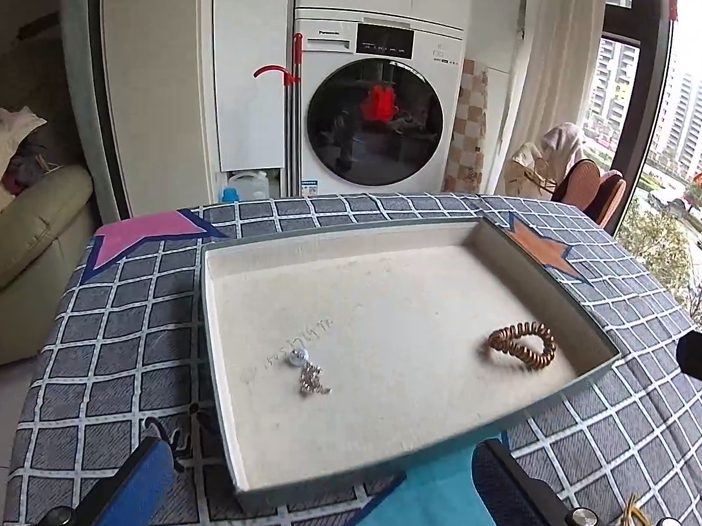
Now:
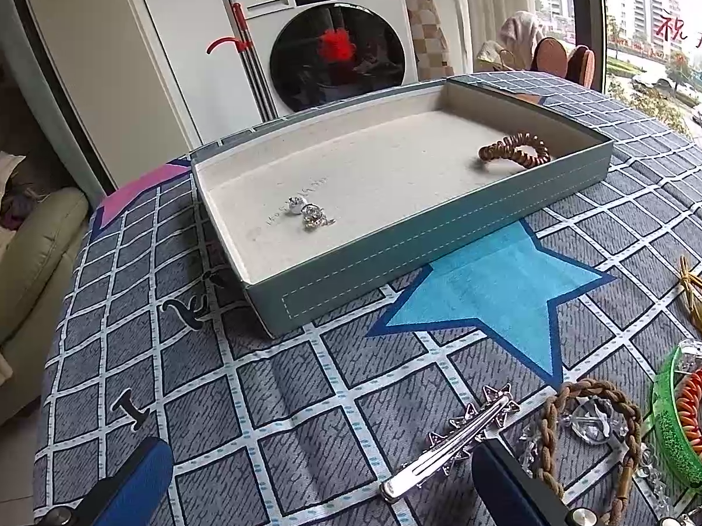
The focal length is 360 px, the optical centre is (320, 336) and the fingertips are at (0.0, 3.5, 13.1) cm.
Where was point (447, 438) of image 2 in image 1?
out of view
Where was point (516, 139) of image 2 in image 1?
[529, 327]
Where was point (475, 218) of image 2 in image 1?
[460, 437]
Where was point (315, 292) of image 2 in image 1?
[294, 490]
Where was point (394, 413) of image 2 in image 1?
out of view
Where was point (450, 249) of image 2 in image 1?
[427, 460]
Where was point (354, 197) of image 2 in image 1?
[354, 365]
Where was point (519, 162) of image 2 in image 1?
[525, 360]
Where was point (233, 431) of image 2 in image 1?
out of view
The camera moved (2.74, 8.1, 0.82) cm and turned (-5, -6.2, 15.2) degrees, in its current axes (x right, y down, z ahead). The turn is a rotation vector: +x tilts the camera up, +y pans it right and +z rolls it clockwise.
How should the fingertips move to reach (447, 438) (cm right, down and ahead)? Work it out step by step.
Match in image 1: out of view, so can't triangulate
Depth ≈ 11.7 cm
Right of the camera ≈ 4.4 cm
Down from the camera ≈ 3.6 cm
Offset = (right, down, depth) - fingertips = (4.4, 3.6, 11.7) - (0.0, 3.5, 13.1) = (4.4, 0.1, -1.4) cm
If I closed now, would that point be between the fingertips? maybe
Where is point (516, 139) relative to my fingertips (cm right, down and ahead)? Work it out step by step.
Match in image 1: (529, 327)
Lens distortion: too large to triangulate
Depth ≈ 22.1 cm
Right of the camera ≈ 15.4 cm
Down from the camera ≈ -15.5 cm
Offset = (right, down, depth) - fingertips = (15.4, -15.5, 22.1) - (0.0, 3.5, 13.1) = (15.4, -19.0, 9.0) cm
If I closed now, would that point be between the fingertips? no
